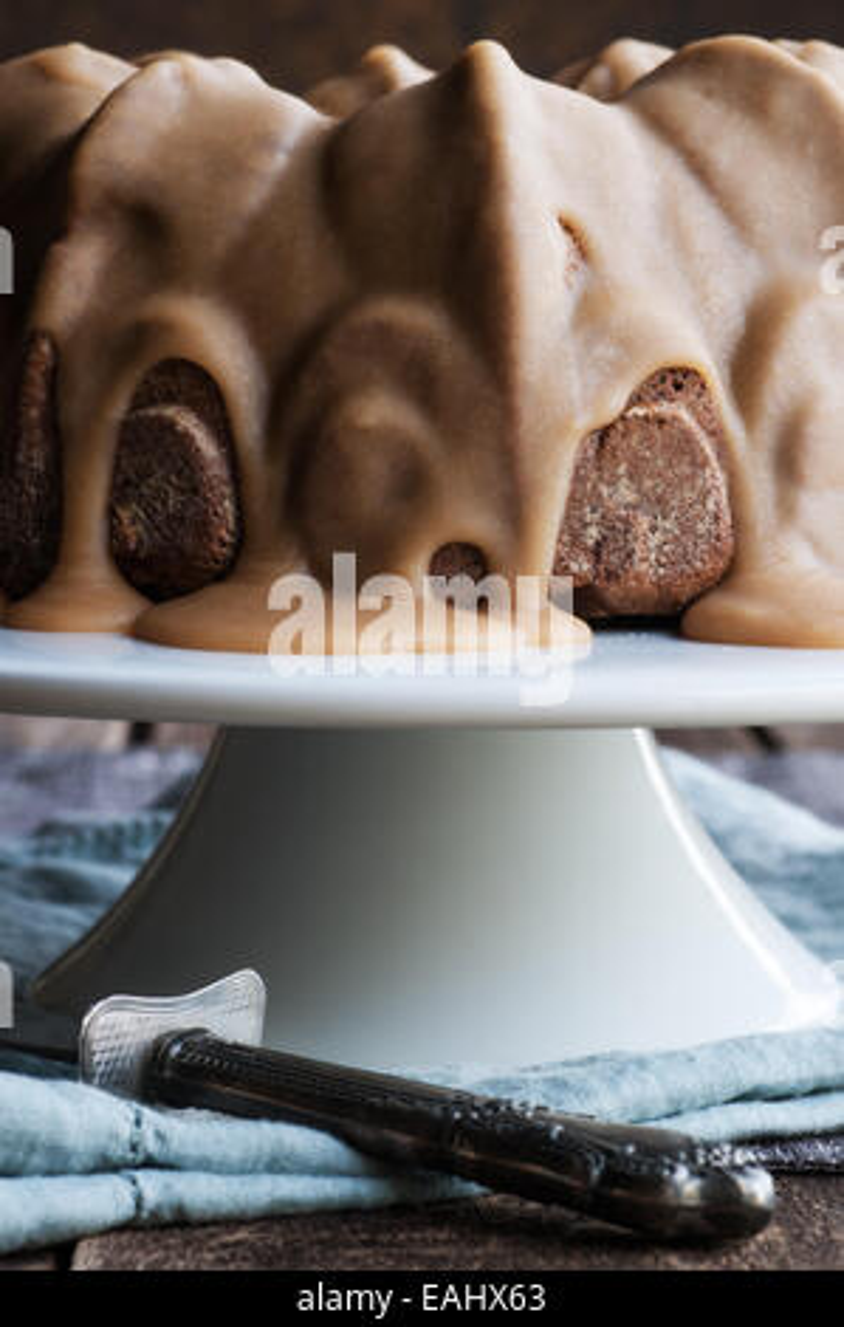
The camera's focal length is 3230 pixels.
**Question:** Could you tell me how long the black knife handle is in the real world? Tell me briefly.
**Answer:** End to end, the black knife handle spans about 98 millimetres.

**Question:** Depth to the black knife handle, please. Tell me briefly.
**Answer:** The depth of the black knife handle is 497 millimetres.

